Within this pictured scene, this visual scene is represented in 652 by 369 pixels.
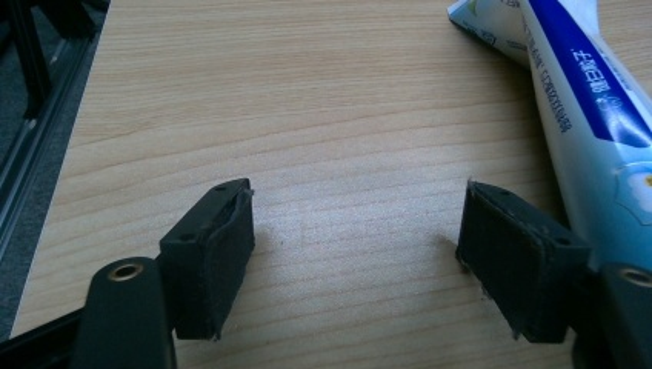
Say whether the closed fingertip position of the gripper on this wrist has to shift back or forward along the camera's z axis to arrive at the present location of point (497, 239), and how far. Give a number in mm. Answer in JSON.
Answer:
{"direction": "back", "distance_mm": 36}

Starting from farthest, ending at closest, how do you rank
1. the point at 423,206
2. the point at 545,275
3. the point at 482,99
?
the point at 482,99
the point at 423,206
the point at 545,275

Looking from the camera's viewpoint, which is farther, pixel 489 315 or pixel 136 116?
pixel 136 116

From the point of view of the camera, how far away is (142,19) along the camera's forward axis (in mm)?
161

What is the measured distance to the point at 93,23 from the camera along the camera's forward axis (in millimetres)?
1227

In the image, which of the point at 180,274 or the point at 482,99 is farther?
the point at 482,99

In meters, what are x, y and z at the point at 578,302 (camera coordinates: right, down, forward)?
(0.049, 0.023, 0.064)

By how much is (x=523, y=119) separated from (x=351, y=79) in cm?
7.2

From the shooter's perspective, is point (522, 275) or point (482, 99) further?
point (482, 99)

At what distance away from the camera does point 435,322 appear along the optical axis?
96 millimetres

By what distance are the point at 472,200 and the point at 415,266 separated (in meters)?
0.029

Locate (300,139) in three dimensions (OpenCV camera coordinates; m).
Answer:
(-0.010, -0.017, 0.127)

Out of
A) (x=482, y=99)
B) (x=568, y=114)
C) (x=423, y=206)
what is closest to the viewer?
(x=568, y=114)

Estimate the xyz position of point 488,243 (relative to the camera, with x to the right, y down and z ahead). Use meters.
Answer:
(0.039, 0.014, 0.081)

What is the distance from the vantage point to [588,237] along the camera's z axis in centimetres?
8.7

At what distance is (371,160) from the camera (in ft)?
0.402

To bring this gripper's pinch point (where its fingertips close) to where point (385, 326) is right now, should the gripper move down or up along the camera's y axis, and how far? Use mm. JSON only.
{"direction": "down", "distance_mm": 33}

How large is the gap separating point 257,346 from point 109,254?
55 mm

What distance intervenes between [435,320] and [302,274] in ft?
0.135

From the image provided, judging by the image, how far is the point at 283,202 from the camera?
0.374 feet

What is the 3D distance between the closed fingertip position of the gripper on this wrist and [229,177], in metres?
0.045

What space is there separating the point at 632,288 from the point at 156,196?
12.6 centimetres

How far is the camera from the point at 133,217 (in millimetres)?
110

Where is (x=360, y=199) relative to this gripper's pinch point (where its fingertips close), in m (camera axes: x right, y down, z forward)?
(0.002, -0.003, 0.001)

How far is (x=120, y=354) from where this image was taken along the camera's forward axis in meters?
0.046

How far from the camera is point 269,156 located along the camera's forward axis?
123 mm

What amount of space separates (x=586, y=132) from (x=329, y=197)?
75 mm
